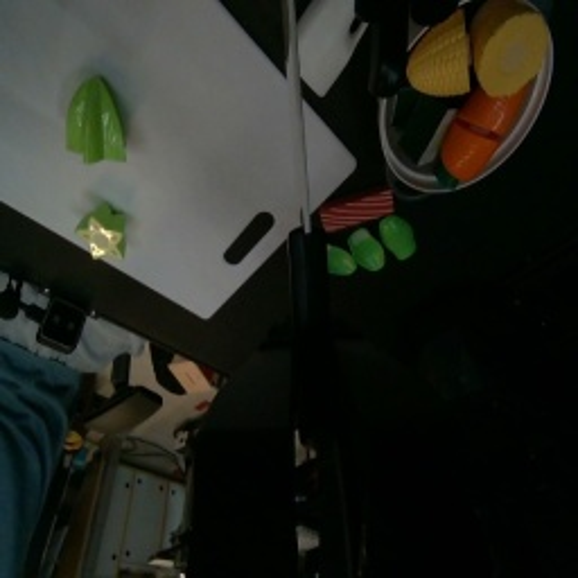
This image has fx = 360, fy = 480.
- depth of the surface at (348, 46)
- Around 25.9 cm.
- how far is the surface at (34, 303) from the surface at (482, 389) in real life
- Around 60.0 cm.
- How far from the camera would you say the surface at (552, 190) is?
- Around 36.5 cm.
